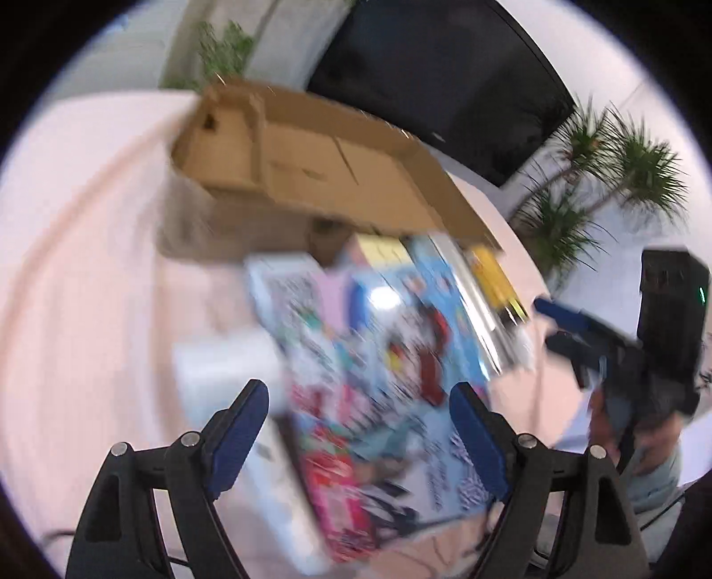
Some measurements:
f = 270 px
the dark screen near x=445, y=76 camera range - 651 mm
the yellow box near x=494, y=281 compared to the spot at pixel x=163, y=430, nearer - The spot at pixel x=163, y=430
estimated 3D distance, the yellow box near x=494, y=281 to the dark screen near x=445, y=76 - 839 mm
